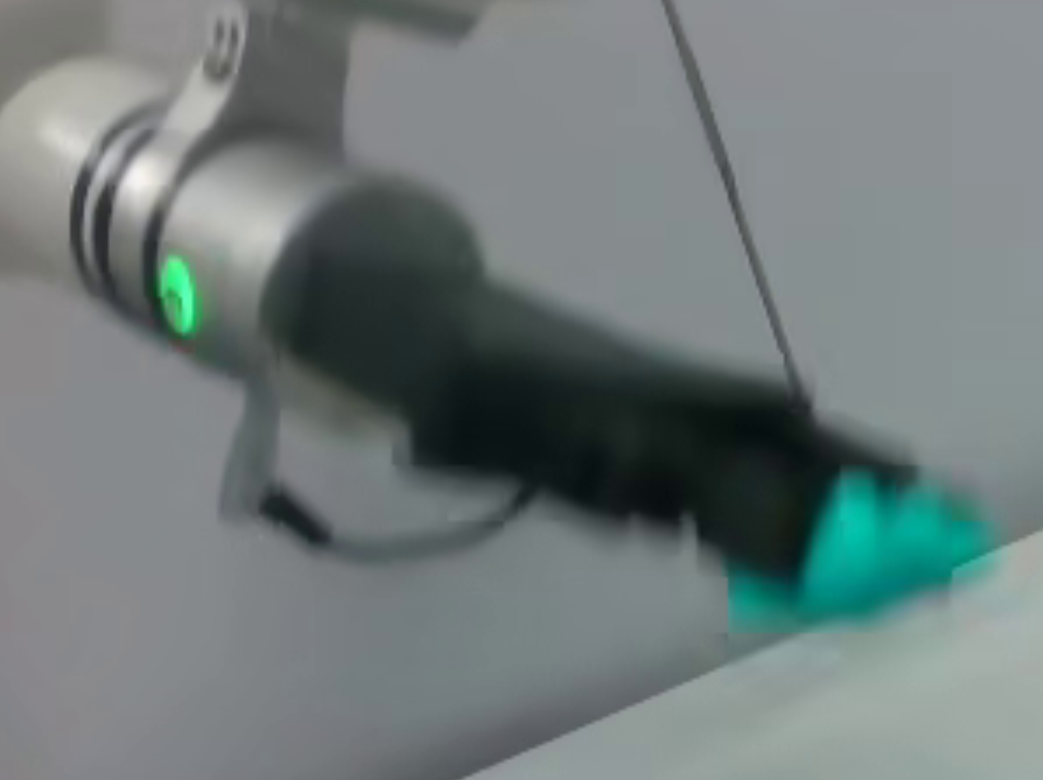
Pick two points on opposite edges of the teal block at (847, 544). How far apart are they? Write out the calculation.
Physical size ≈ 2.9 cm
Endpoints: (826, 493), (876, 612)
Size in the image = √((876 - 826)² + (612 - 493)²) = 129 px
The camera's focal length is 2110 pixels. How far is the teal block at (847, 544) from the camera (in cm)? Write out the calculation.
Depth = focal length × physical size / size in the image = 2110 × 2.9 / 129 = 47.4 cm
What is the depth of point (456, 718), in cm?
84.6
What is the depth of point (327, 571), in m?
0.82
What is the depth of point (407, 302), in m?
0.50
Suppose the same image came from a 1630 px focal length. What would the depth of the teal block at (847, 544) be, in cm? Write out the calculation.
Depth = focal length × physical size / size in the image = 1630 × 2.9 / 129 = 36.6 cm
